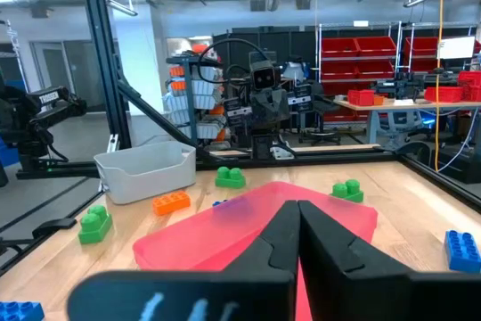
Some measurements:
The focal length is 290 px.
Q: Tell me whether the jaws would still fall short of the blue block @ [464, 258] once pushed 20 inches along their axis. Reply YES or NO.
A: NO
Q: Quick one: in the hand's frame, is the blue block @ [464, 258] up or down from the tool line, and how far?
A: 6.9 inches down
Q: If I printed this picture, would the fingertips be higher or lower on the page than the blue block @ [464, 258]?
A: higher
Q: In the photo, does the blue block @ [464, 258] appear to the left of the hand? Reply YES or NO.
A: NO
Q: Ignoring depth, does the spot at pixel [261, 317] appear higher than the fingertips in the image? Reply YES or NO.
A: NO
